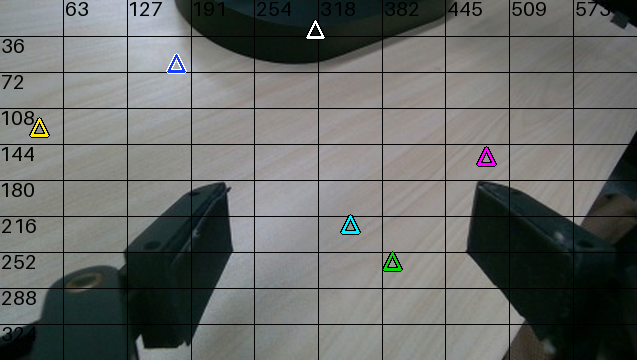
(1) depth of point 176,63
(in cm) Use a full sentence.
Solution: In this image, the depth of point 176,63 is roughly 20.2 cm.
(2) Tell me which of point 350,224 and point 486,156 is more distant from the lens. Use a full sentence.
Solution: Seen from the camera, of point 350,224 and point 486,156 the further one is point 486,156.
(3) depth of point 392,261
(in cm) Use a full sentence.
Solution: Along the camera's viewing axis, point 392,261 is 16.4 cm out.
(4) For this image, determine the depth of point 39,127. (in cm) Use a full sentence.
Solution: From the viewpoint of this photo, point 39,127 is 15.8 cm away.
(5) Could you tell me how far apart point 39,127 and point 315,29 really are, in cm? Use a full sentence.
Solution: The actual distance between point 39,127 and point 315,29 is close to 16.2 cm.
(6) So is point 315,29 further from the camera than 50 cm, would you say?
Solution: no
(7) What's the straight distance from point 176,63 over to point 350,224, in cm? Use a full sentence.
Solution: In the real scene, point 176,63 and point 350,224 are separated by 14.6 cm, point to point.
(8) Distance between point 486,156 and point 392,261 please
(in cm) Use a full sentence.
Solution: Between point 486,156 and point 392,261, the distance is 11.5 cm.
